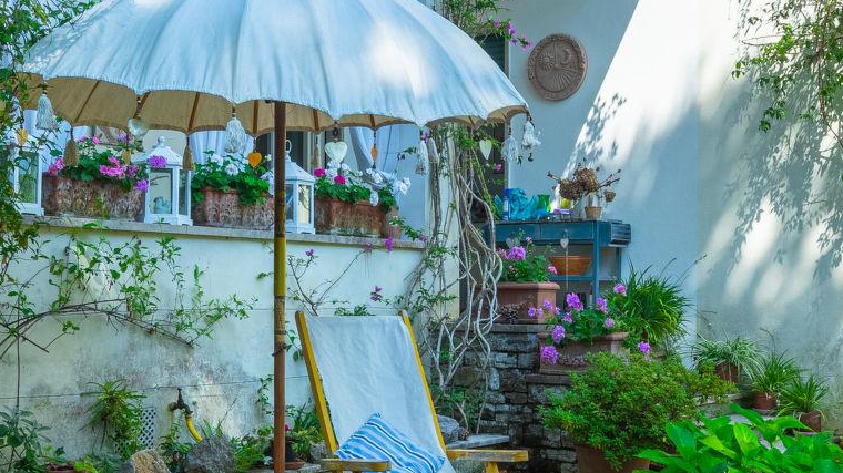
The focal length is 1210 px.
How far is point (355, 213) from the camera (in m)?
6.465
